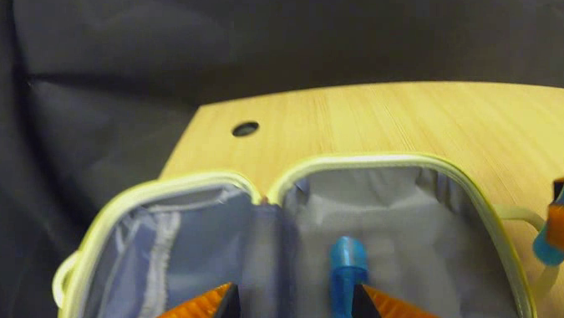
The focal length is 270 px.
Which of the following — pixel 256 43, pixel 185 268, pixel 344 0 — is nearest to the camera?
pixel 185 268

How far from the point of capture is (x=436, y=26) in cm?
44.1

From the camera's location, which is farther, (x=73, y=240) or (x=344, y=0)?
(x=73, y=240)

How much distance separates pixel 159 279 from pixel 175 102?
0.498 m

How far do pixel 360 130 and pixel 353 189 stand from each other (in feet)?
0.668

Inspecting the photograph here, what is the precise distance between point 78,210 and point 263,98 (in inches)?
26.89

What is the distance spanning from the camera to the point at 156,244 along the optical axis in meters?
0.312

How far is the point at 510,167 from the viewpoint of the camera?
0.345 meters

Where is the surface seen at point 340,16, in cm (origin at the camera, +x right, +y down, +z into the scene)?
(11.1, -32.3, 45.2)

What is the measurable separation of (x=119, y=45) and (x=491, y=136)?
32.07 inches

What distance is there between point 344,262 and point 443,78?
0.591 m

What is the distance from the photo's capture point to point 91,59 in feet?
1.549

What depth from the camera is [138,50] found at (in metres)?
0.487

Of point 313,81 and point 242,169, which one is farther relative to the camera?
point 313,81

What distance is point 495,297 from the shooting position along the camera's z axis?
16.7 cm

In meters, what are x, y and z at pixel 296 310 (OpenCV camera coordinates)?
(0.013, 0.175, 0.231)

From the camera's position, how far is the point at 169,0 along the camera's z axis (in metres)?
0.407

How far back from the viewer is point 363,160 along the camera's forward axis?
1.059 ft

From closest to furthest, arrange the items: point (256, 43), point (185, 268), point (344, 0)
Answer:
point (185, 268) → point (344, 0) → point (256, 43)

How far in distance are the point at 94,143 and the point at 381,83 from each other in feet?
2.576

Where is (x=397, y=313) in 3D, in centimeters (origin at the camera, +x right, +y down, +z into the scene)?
(5.1, 7.8, 9.2)

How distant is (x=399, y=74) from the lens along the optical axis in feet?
1.850

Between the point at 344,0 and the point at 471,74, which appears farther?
the point at 471,74
